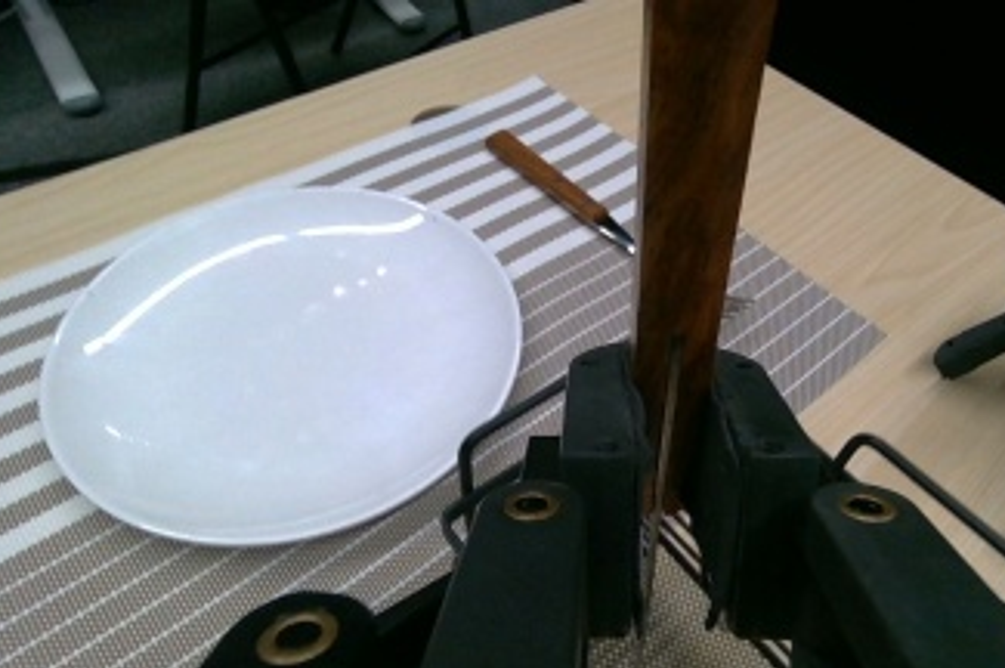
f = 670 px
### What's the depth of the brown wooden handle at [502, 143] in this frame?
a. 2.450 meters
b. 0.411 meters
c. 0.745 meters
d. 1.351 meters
b. 0.411 meters

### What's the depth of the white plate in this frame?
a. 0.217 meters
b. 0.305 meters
b. 0.305 meters

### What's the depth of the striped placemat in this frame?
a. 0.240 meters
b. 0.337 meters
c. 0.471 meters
a. 0.240 meters

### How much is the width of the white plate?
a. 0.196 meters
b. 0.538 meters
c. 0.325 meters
a. 0.196 meters

